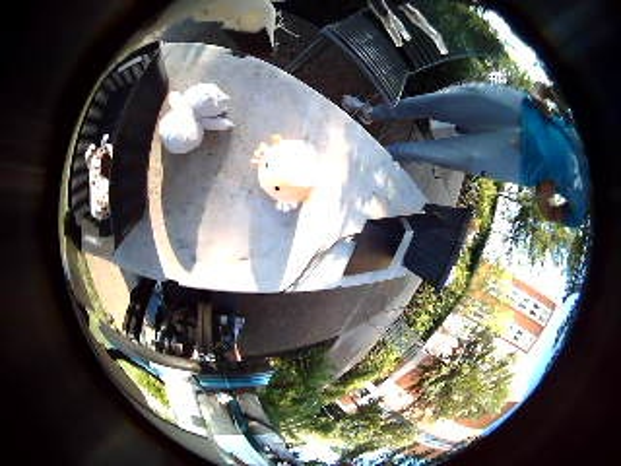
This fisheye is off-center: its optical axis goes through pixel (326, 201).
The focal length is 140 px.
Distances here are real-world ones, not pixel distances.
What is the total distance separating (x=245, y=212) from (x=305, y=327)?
165.3 cm

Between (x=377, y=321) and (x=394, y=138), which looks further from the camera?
(x=377, y=321)

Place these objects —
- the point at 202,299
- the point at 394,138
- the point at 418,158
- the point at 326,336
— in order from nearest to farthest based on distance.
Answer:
1. the point at 202,299
2. the point at 418,158
3. the point at 394,138
4. the point at 326,336

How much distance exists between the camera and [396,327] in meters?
3.147

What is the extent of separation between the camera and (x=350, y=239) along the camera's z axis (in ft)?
1.685

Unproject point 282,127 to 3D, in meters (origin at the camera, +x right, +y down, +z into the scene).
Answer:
(-0.094, -0.199, 0.296)

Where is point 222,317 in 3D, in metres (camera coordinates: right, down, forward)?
(-0.488, 0.497, 0.510)

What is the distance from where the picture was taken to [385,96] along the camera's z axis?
0.474 metres

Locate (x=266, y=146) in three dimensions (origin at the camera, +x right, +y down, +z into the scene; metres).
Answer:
(-0.111, -0.132, 0.258)

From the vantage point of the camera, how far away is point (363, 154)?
44.3 cm

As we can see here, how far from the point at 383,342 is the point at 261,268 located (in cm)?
506.3

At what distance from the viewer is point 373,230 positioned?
1.825ft

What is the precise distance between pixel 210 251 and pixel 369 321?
2.963 m

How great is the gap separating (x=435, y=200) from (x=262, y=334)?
2.953m

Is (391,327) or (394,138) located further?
(391,327)

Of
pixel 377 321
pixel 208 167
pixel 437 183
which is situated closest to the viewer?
pixel 208 167

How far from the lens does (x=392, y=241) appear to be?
67.6 centimetres

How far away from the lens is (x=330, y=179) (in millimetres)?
405

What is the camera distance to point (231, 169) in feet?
0.882

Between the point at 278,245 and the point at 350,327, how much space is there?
2.360 meters

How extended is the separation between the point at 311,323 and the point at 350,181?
1648 mm

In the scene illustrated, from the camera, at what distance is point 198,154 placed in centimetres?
22.2
